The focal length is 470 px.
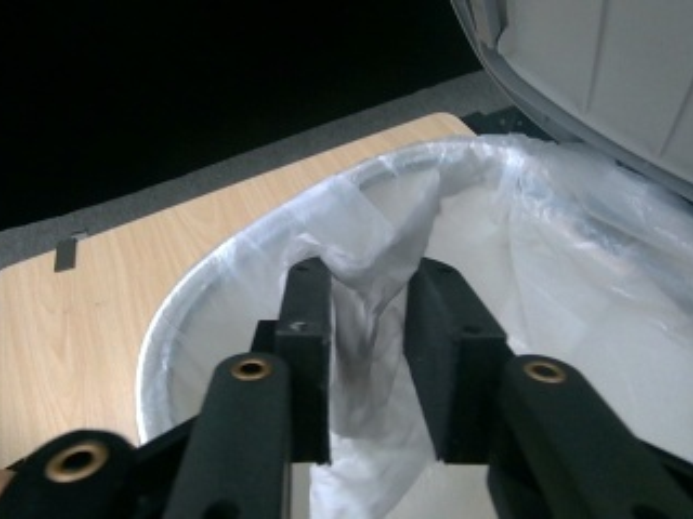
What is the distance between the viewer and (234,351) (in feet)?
0.673

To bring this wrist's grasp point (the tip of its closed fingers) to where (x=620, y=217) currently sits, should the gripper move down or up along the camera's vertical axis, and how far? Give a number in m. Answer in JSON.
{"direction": "up", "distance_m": 0.023}

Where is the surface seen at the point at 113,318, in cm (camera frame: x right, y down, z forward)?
(-23.2, 5.9, 45.7)

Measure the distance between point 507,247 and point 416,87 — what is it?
4.380ft

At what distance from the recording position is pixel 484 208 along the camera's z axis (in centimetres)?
24.3

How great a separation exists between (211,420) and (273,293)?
0.150 m

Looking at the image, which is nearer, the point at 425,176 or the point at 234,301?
the point at 234,301

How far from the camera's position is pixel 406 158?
0.228 m

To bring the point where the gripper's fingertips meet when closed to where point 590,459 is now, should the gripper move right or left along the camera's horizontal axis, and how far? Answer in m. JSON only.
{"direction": "right", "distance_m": 0.025}

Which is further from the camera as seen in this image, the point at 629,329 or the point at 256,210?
the point at 256,210

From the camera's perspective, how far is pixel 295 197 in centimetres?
20.8

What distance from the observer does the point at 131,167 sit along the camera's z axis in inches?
46.81

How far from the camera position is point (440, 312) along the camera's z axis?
0.294 feet

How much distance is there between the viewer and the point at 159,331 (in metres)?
0.171

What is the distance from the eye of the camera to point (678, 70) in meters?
0.149

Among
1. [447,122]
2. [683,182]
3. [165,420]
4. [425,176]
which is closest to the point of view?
[165,420]

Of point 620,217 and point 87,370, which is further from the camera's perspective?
point 87,370

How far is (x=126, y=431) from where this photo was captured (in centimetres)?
38.8

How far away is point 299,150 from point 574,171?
122.4cm

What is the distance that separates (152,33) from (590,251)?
102.7 centimetres

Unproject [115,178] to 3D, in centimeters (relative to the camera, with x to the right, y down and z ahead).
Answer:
(-60.1, -21.1, 119.2)

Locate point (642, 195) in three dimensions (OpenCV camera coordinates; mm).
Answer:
(114, -25, 186)

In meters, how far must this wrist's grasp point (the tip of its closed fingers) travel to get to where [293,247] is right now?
0.098

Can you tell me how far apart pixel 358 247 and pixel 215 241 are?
13.02 inches

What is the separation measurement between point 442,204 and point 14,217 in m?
1.268

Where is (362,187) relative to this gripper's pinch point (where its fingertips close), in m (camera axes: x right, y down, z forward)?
(0.004, -0.040, 0.108)

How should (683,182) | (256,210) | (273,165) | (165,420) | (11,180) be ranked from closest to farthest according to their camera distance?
(165,420) → (683,182) → (256,210) → (11,180) → (273,165)
